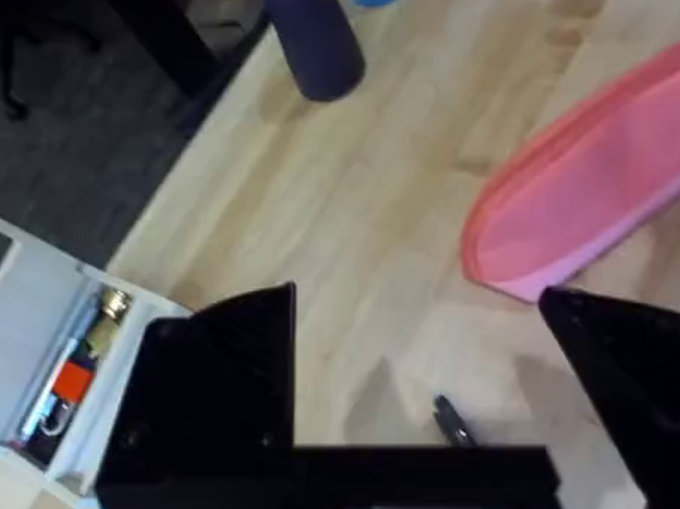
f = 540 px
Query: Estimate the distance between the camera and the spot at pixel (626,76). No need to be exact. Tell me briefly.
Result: The camera is 39 cm from the spot at pixel (626,76).
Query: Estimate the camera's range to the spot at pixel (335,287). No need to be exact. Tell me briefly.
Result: The depth is 48 cm.
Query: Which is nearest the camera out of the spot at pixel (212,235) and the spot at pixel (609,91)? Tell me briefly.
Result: The spot at pixel (609,91) is nearer the lens.
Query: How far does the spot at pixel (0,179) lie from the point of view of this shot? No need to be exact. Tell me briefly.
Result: The depth is 193 cm.
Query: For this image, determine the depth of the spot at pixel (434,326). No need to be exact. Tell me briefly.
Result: Its depth is about 45 cm.
